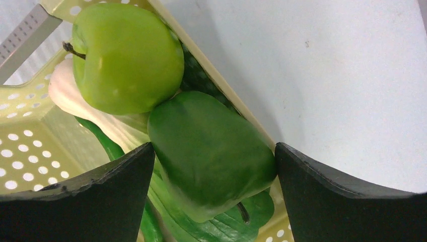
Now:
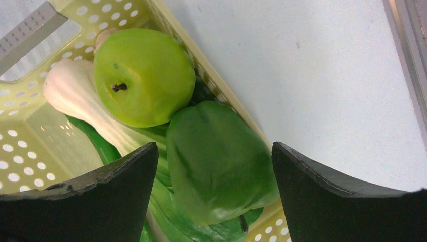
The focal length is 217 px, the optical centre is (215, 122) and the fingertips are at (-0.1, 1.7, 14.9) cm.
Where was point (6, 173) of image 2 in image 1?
[21, 172]
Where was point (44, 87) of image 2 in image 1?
[49, 89]
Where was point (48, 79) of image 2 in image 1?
[52, 80]
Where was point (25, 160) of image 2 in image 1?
[40, 159]
